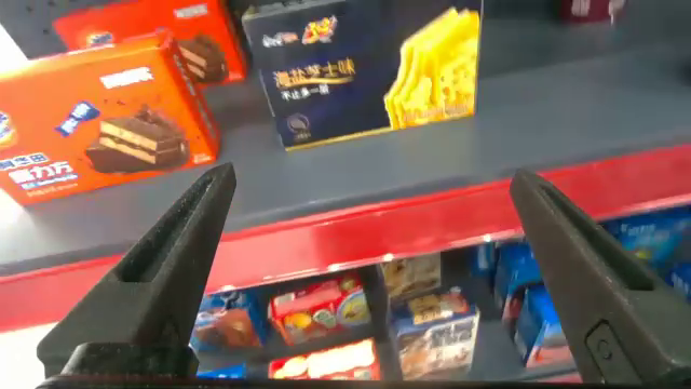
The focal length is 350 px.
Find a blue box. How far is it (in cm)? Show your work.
Location: (362, 70)
Edge pixels: (260, 79), (479, 46)
Apparent size = √((479 - 260)² + (79 - 46)²) = 221 px
Physical size ≈ 15.8 cm
Depth = focal length · physical size / apparent size = 350 · 15.8 / 221 = 25.0 cm
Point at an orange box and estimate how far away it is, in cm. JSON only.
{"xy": [104, 124], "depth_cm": 25.8}
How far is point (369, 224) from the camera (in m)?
0.235
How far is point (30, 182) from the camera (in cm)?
27.9
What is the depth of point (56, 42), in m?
0.384
